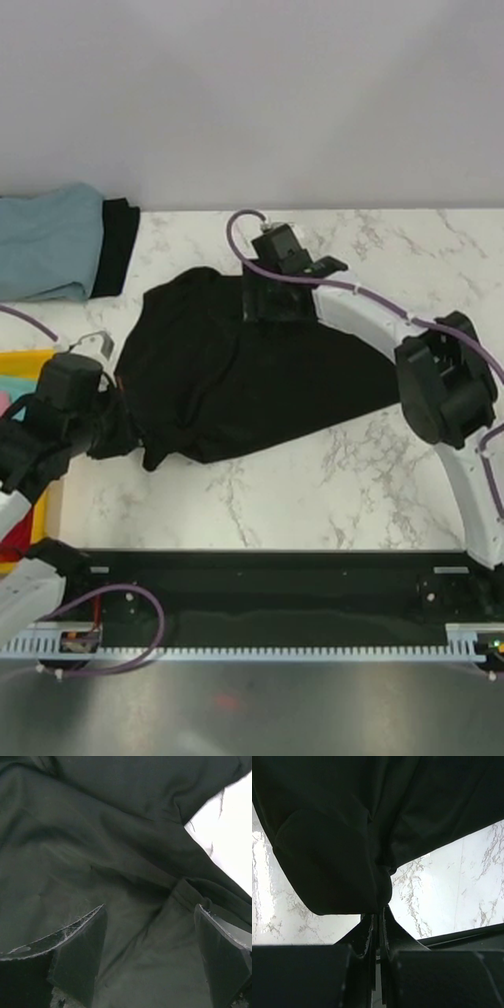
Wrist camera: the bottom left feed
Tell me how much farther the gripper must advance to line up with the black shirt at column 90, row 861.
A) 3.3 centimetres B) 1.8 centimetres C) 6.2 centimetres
C) 6.2 centimetres
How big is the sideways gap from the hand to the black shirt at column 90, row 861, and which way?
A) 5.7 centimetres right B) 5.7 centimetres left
B) 5.7 centimetres left
